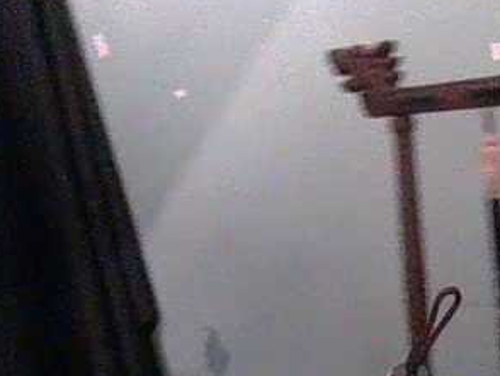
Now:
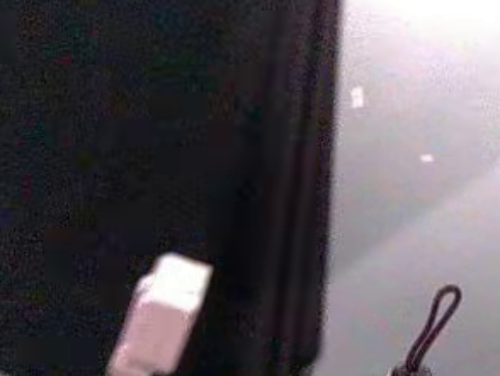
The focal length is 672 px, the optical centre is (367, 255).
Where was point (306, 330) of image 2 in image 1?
[138, 298]
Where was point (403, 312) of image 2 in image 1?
[213, 254]
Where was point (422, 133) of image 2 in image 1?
[168, 68]
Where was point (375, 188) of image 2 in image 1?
[148, 136]
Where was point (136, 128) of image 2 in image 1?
out of view
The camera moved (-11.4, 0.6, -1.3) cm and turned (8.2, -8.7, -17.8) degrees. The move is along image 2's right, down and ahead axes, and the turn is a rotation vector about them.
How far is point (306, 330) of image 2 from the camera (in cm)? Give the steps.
Same point in image 1: (138, 298)
Lens distortion: small
Without the rotation = (138, 298) rotated by (-8.2, 8.7, 17.8) degrees = (227, 336)
Disparity in x = 227 - 306 = -79 px
Pixels from centre = 227 - 367 = -140 px
Depth = (focal length × move right - pixels from centre × move ahead) / disparity = (672 × (-11.4) - (-140) × (-1.3)) / (-79) = (-7660.8 - 182) / (-79) = -7842.8 / (-79) = 99.3 cm
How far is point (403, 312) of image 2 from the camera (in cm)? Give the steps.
Same point in image 1: (213, 254)
Lens distortion: small
Without the rotation = (213, 254) rotated by (-8.2, 8.7, 17.8) degrees = (308, 317)
Disparity in x = 308 - 403 = -95 px
Pixels from centre = 308 - 367 = -59 px
Depth = (focal length × move right - pixels from centre × move ahead) / disparity = (672 × (-11.4) - (-59) × (-1.3)) / (-95) = (-7660.8 - 76.7) / (-95) = -7737.5 / (-95) = 81.4 cm
